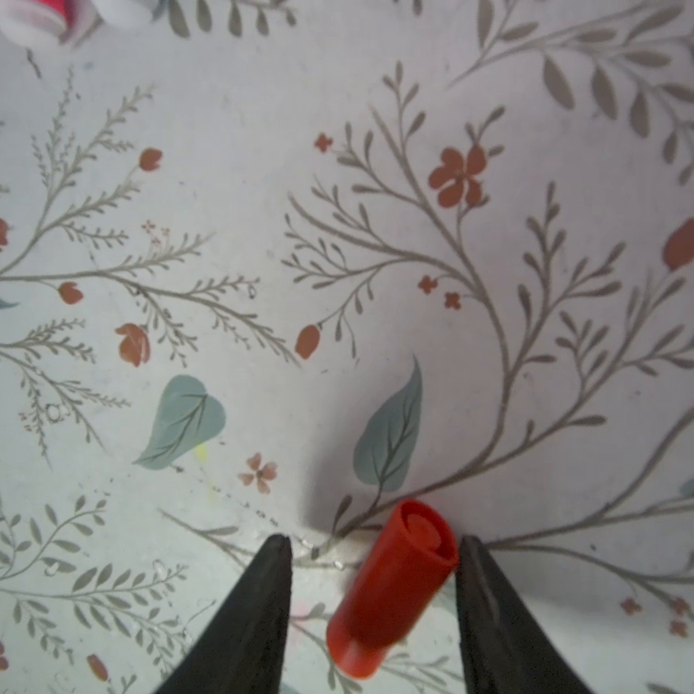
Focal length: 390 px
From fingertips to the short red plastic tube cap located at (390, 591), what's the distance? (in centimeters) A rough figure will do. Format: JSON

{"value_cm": 1}

